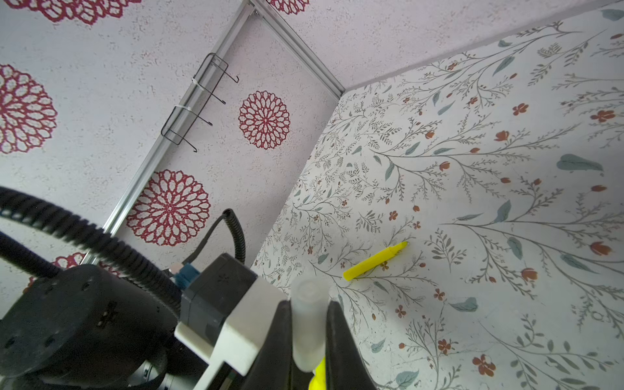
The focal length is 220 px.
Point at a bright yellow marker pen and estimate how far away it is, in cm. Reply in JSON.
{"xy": [391, 251], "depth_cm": 33.1}
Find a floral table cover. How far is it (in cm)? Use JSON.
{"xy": [466, 159], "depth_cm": 31.8}
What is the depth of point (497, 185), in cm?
27.3
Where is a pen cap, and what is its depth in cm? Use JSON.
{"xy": [306, 360], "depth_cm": 8.8}
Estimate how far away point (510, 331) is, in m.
0.210
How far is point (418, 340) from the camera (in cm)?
26.3
